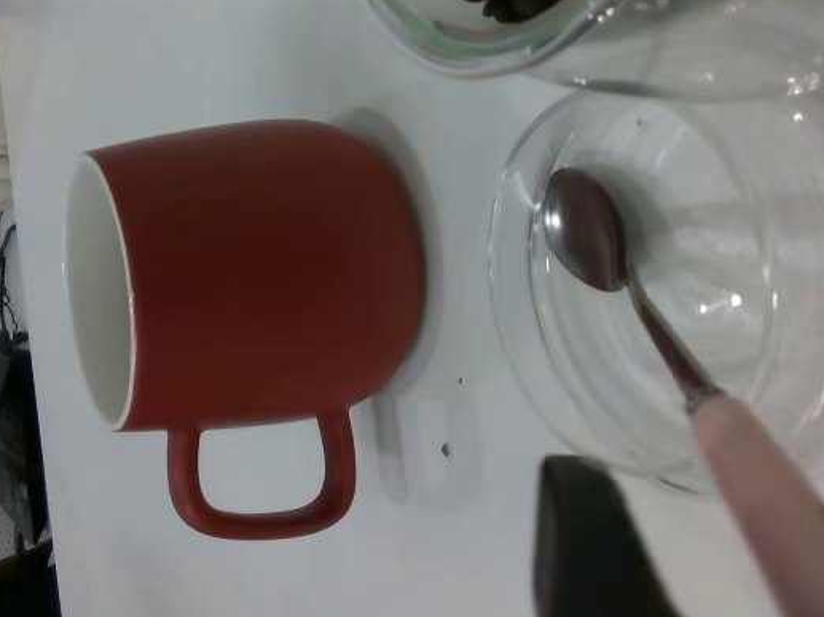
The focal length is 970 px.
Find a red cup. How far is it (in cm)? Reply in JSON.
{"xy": [243, 259], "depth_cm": 25.3}
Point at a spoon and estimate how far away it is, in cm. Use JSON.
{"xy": [816, 597], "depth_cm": 12.1}
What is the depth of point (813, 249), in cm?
17.4
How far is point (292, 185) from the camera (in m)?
0.267
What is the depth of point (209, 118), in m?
0.427
